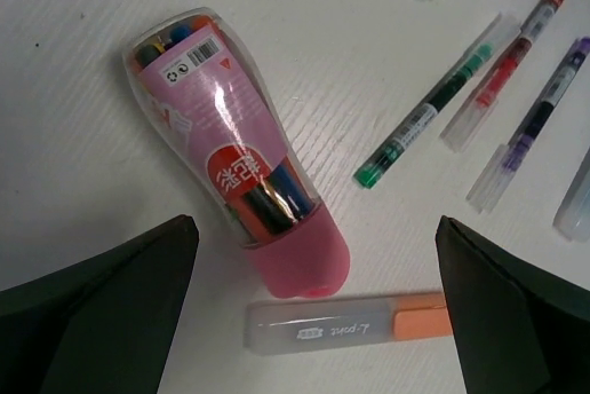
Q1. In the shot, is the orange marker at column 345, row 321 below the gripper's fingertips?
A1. Yes

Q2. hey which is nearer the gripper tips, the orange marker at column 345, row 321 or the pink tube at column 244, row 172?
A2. The pink tube

